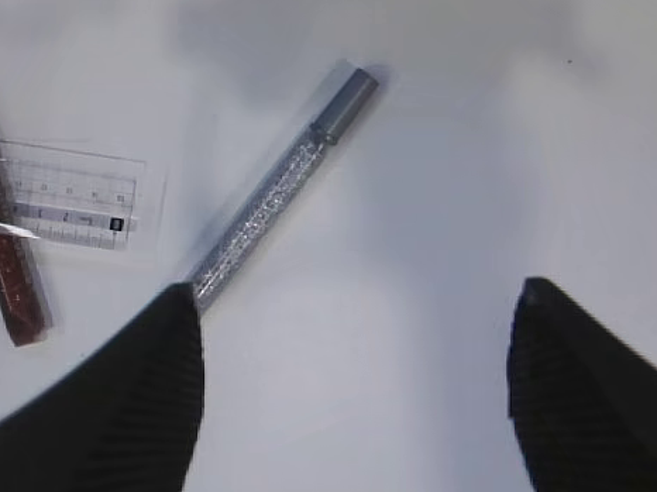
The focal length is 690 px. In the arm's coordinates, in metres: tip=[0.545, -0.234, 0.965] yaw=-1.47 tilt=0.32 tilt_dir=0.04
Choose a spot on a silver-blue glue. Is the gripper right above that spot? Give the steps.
Silver-blue glue: pixel (281, 183)
Spot straight below the gripper: (337, 174)
Error right in the picture ~ -0.023 m
Error up in the picture ~ -0.003 m
Picture right, in the arm's axes = (cos(yaw), sin(yaw)) = (cos(-1.47), sin(-1.47)) = (0.101, -0.995)
Picture up, in the arm's axes = (-sin(yaw), cos(yaw)) = (0.995, 0.101)
Move = error right * picture right + error up * picture up = -0.023 * (0.101, -0.995) + (-0.003) * (0.995, 0.101) = (-0.005, 0.023) m
Target = tip + move = (0.545, -0.234) + (-0.005, 0.023) = (0.540, -0.211) m
Distance to move = sqrt((-0.005)**2 + 0.023**2) = 0.024 m
Lined up (within 0.02 m)? 0.024 >= 0.02, so no
